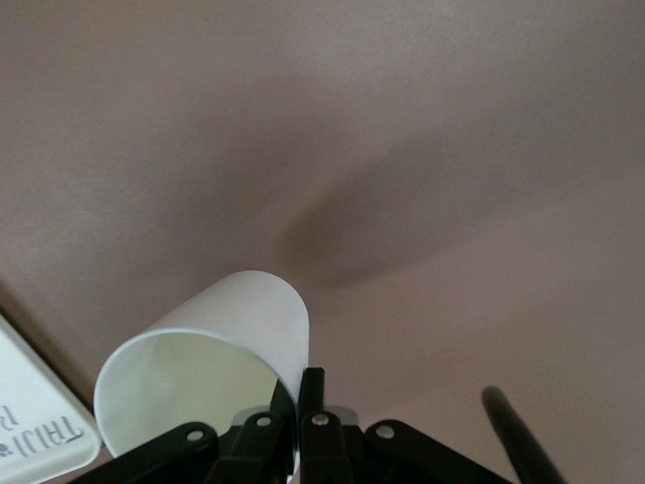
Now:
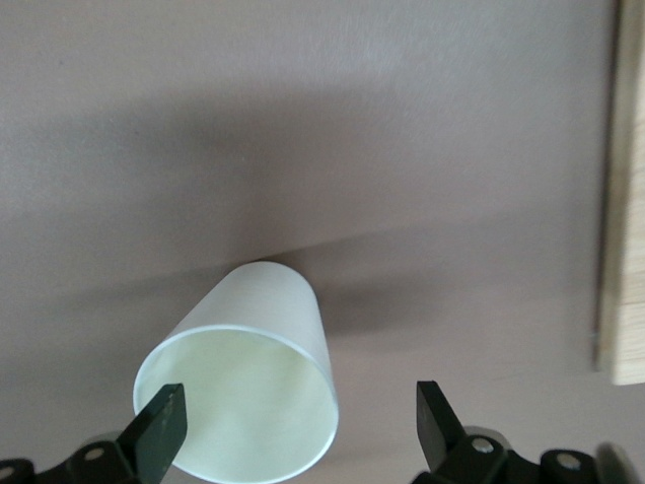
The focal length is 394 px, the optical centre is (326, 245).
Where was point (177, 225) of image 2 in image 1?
[473, 101]
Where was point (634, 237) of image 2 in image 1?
out of view
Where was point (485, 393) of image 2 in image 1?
out of view
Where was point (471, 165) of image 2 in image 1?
out of view
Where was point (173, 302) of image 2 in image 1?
[473, 180]
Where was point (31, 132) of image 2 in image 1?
[341, 52]
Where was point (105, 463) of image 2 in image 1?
on the gripper
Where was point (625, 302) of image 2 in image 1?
out of view
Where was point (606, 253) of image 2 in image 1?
out of view
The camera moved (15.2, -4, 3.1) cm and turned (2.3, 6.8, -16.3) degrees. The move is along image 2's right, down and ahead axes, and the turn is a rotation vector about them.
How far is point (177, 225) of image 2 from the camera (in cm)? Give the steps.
Match in image 1: (473, 101)
Lens distortion: small
Corrected for the turn = (473, 101) rotated by (-2.3, -6.8, 16.3) degrees = (451, 162)
Shift in x = 451 − 177 = 274 px
Pixels from centre = 451 − 326 = 125 px
Depth = (focal length × move right − pixels from centre × move ahead) / shift = (394 × 15.2 − 125 × 3.1) / 274 = (5988.8 − 387.5) / 274 = 5601.3 / 274 = 20.4 cm
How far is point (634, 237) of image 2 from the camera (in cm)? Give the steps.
Match in image 1: out of view, so can't triangulate
Depth ≈ 19.7 cm
